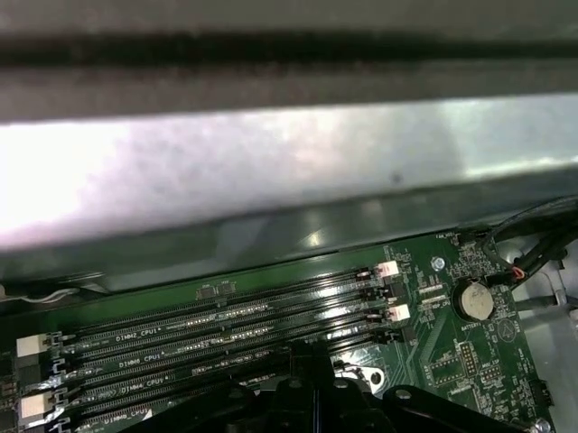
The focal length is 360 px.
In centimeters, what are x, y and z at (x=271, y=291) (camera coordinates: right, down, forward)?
(-0.7, 3.3, 16.7)

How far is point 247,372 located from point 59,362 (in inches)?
2.88

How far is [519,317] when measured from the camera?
201mm

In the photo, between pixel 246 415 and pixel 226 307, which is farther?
pixel 226 307

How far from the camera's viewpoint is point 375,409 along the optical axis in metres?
0.094

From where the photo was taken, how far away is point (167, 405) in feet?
0.481

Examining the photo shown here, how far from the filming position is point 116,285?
14.5cm

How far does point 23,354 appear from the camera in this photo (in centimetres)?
12.5

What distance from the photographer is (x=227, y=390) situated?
0.104 metres

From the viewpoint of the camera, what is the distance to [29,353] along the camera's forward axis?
0.126 m

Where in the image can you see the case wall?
(272,172)

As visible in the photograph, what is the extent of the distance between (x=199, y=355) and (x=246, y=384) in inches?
0.95

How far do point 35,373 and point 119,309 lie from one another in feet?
0.116

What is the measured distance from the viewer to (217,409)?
0.093 meters

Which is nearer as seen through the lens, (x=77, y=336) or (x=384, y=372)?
(x=77, y=336)

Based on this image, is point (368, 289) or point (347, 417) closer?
point (347, 417)

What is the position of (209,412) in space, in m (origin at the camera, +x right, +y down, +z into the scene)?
(-0.020, 0.049, 0.091)

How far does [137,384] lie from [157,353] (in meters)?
0.014
